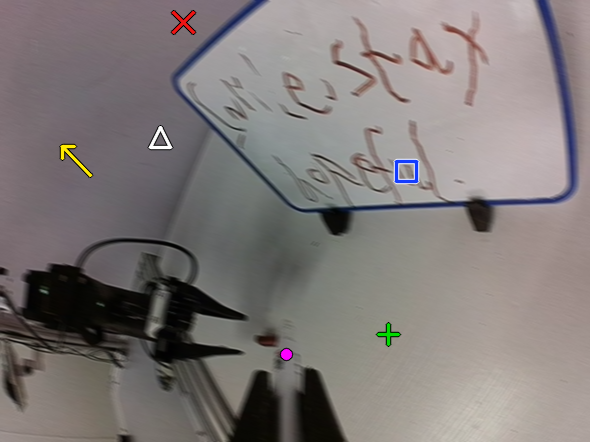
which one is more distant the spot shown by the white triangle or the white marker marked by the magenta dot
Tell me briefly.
The spot shown by the white triangle, it's more distant.

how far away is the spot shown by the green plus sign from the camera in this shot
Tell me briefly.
Around 10.9 inches.

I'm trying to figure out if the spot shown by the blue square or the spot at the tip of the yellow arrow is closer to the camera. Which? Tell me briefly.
The spot shown by the blue square, it seems.

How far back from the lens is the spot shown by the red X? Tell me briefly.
Close to 22.7 inches.

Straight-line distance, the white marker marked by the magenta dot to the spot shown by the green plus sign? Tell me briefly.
Roughly 7.9 inches in a straight line.

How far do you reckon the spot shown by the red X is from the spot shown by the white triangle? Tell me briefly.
I get 10.5 inches.

